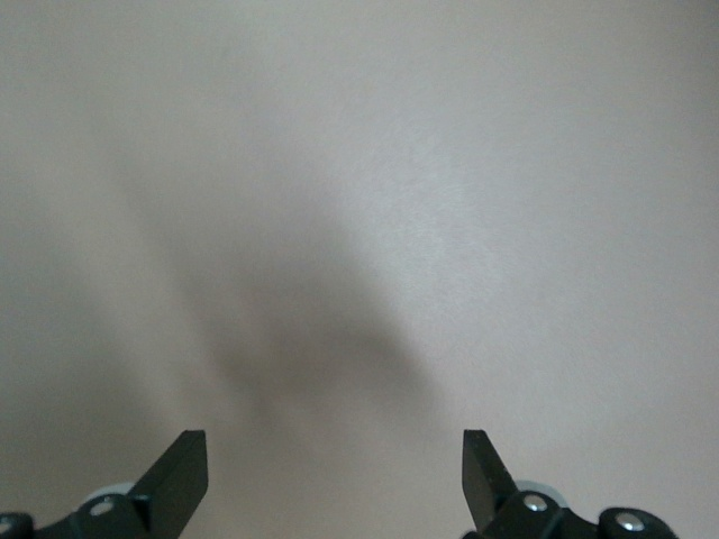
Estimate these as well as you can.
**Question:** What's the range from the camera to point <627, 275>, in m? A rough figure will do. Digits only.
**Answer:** 0.27

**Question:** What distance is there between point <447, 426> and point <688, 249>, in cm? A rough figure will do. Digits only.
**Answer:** 18

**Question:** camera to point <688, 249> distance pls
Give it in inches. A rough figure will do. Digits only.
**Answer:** 10

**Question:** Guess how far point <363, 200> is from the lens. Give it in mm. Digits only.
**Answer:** 270

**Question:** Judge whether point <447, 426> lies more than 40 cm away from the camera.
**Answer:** no

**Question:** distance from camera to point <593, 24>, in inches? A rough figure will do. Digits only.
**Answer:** 10

